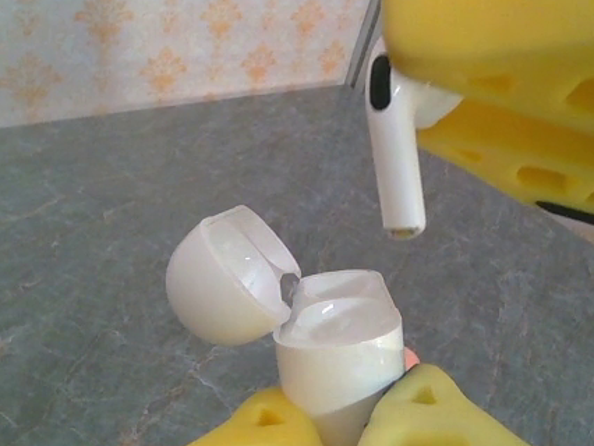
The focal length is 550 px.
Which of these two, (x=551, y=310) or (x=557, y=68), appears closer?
(x=557, y=68)

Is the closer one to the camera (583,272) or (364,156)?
(583,272)

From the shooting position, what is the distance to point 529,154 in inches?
3.25

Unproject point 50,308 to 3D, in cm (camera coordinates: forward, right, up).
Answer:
(37.2, -16.1, -5.6)

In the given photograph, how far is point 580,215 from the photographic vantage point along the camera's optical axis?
99mm

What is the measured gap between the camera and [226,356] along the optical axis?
0.376 meters

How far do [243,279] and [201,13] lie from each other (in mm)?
591

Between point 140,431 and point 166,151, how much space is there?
12.17 inches

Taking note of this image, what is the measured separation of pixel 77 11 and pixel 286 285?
51.6cm

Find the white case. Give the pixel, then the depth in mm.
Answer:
(338,354), 81 mm

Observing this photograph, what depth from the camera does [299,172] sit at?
593 mm

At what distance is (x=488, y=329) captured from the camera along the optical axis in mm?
463

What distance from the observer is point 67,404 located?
32.2cm

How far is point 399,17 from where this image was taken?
2.79 inches

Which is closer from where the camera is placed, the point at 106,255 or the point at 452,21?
the point at 452,21

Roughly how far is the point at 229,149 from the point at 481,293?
0.298m

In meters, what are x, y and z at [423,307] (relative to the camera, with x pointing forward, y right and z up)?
(0.466, 0.108, -0.072)

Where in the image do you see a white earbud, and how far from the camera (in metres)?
(395, 159), 0.075 metres

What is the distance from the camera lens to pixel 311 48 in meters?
0.767
